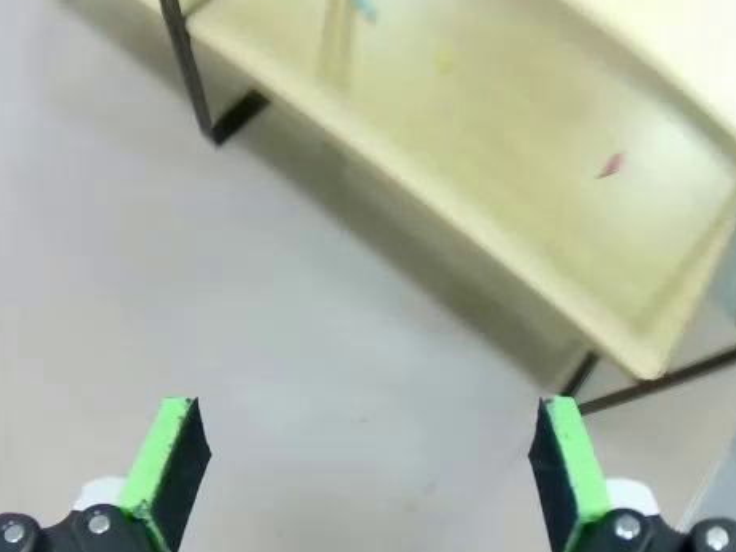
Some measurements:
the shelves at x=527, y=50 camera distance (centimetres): 39
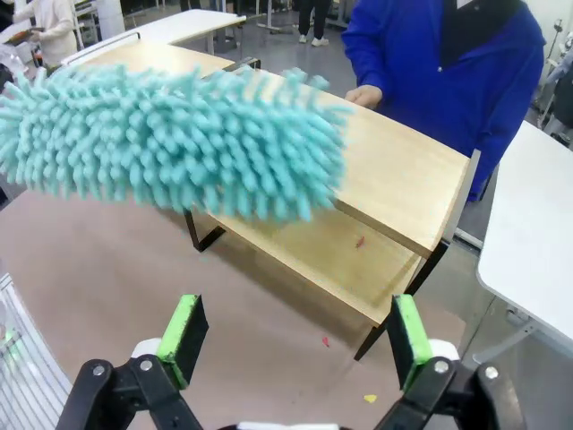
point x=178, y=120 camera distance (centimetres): 19
